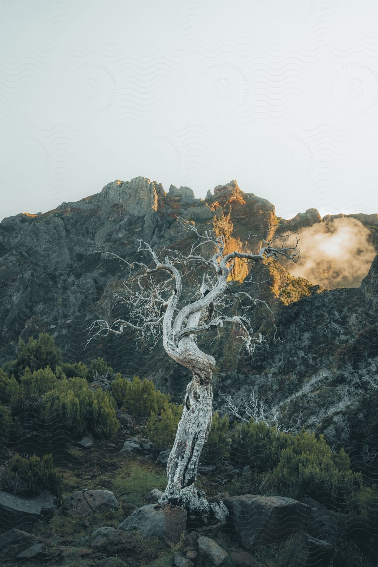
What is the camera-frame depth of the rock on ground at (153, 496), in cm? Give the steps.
Edges: (159, 490), (149, 502)
Actual size across the line of sight ≈ 27.1 cm
Apparent size = sqrt((159 - 149)^2 + (502 - 490)^2) = 16 px
Focal length ≈ 410 px
Depth = focal length * actual size / apparent size = 410 * 27.1 / 16 = 694.4 cm
